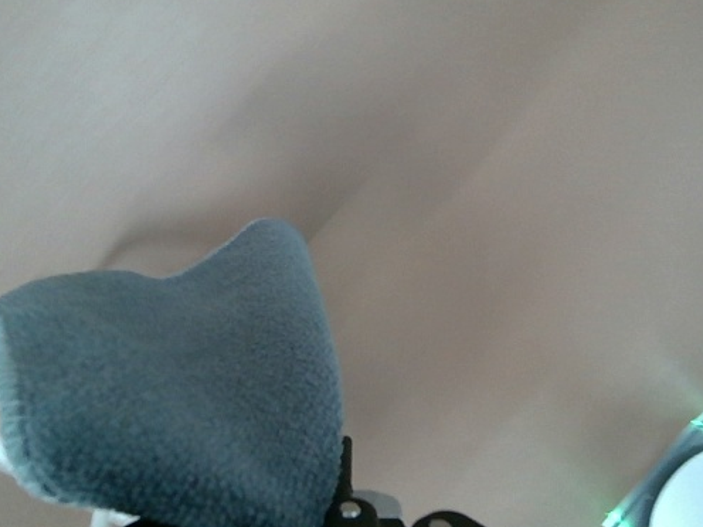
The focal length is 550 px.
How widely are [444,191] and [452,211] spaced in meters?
0.018

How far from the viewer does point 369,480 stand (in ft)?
1.514

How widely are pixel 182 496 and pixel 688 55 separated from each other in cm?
52.5

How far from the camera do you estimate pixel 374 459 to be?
45.8 cm

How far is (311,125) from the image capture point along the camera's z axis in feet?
1.248

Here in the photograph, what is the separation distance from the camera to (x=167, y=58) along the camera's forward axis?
345 mm

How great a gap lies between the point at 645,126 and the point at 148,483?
48.7 cm

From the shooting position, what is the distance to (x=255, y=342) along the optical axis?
15.0cm

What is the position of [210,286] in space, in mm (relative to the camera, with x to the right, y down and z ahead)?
(-44, 7, 174)

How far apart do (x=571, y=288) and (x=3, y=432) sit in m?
0.455

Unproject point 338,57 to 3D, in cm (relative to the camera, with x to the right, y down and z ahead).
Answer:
(-0.9, -14.1, 37.5)

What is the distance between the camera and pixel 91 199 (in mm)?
350

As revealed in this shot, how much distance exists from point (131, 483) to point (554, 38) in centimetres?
43.1

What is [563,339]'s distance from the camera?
19.24 inches

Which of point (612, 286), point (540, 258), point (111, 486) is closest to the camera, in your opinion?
point (111, 486)

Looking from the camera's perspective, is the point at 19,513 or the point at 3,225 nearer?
the point at 3,225

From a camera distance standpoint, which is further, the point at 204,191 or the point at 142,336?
the point at 204,191

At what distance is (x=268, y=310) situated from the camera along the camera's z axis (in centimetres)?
16.4

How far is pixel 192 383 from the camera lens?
0.127 m

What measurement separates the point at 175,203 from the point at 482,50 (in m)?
0.248

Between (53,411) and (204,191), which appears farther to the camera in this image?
(204,191)

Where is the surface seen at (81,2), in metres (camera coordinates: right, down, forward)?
(-0.160, -0.156, 0.324)

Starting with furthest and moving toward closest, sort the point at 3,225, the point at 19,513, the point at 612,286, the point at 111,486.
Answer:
the point at 612,286, the point at 19,513, the point at 3,225, the point at 111,486
